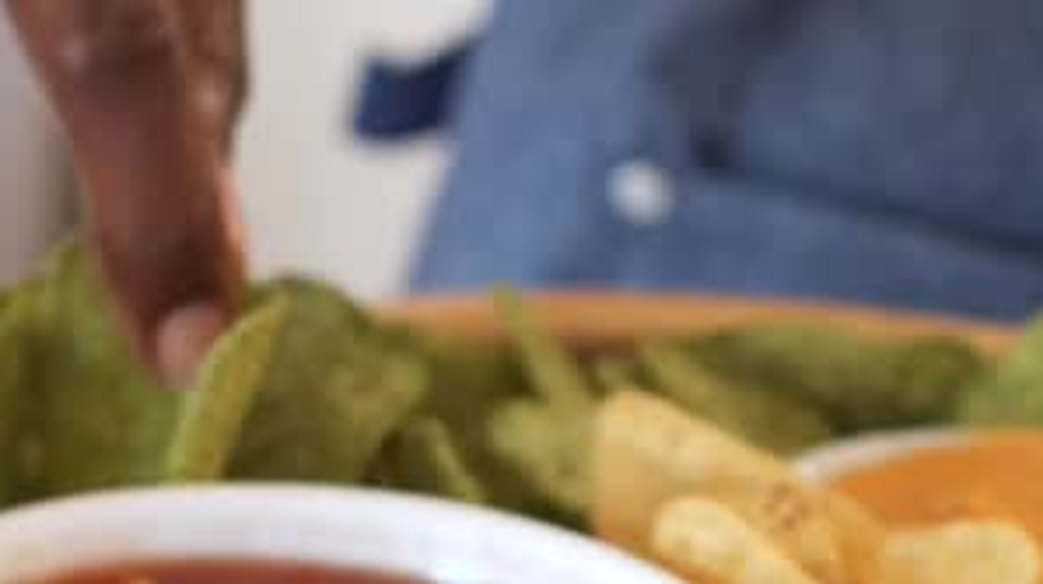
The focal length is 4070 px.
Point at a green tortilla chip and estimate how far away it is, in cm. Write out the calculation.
Pixel: (845, 372)
Edges: (677, 344), (964, 386)
Size in the image = sqrt((964 - 677)**2 + (386 - 344)**2) = 290 px
Physical size ~ 4.9 cm
Depth = focal length * physical size / size in the image = 4070 * 4.9 / 290 = 68.8 cm
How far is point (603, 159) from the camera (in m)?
0.922
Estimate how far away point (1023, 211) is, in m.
0.902
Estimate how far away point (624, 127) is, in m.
0.916
